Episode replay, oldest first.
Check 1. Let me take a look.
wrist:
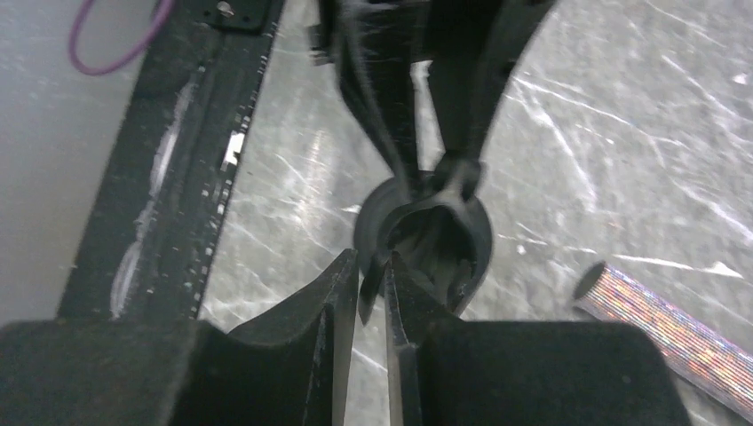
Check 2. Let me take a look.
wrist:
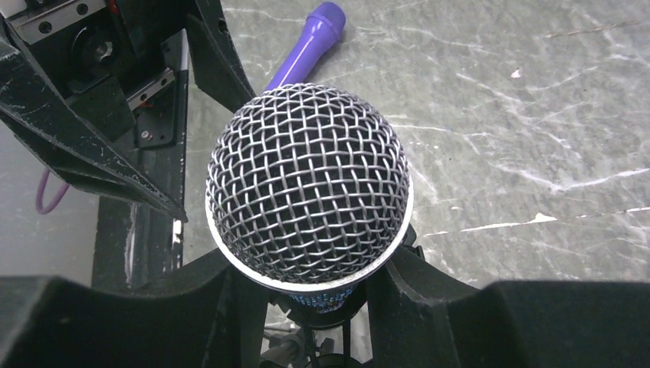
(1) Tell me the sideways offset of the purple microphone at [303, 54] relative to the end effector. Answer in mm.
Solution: 31 mm to the left
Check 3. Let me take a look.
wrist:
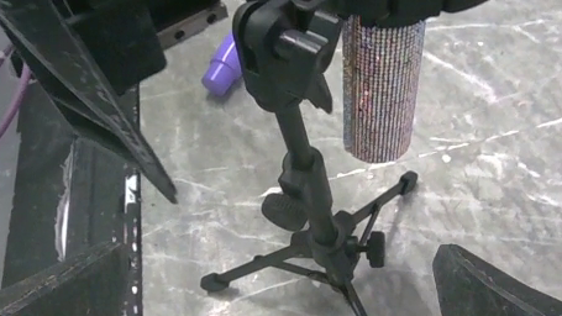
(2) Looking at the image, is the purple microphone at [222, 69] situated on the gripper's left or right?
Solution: Left
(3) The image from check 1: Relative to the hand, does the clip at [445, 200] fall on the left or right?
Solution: Right
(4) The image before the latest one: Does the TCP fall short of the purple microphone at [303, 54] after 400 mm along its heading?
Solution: No
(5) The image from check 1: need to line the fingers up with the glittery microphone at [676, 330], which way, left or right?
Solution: Right
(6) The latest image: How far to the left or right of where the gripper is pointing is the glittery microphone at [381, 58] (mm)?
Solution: 41 mm to the right
